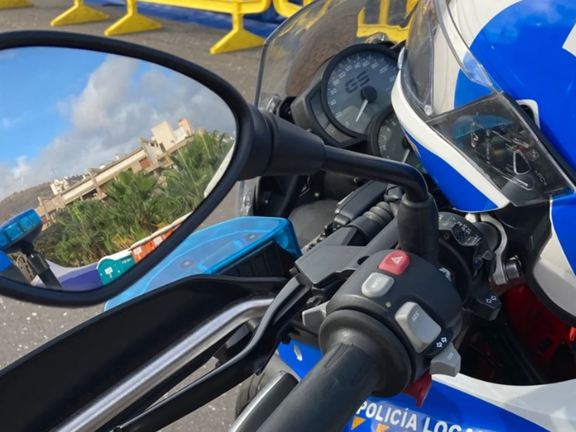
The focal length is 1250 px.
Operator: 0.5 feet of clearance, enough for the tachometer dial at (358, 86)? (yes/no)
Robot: Yes.
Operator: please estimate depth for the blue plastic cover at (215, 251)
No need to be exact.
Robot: 4 feet.
